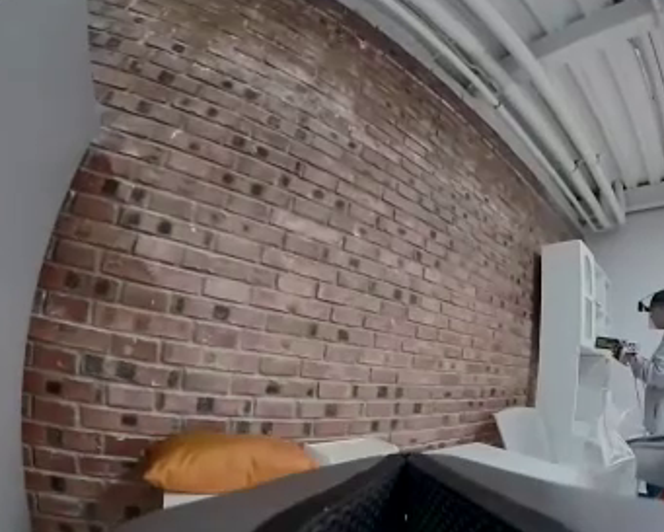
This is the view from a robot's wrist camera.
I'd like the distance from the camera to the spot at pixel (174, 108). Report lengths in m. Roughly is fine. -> 0.8 metres
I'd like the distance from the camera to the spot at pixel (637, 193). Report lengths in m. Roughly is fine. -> 2.0 metres
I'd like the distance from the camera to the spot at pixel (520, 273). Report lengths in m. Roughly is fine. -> 1.6 metres
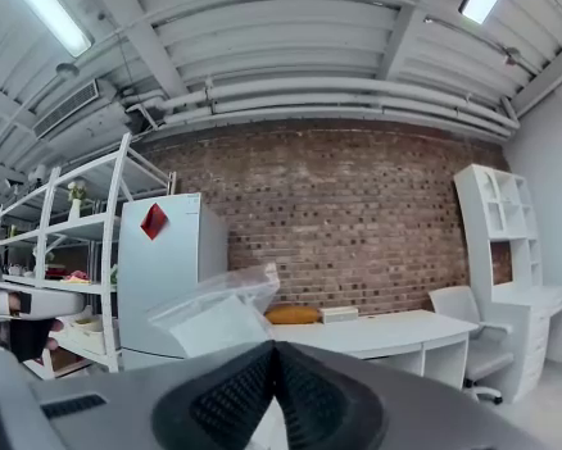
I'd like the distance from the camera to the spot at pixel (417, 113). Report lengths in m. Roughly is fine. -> 1.7 metres
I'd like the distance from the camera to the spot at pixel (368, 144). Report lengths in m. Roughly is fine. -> 1.7 metres
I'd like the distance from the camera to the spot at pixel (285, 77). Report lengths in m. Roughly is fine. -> 1.7 metres
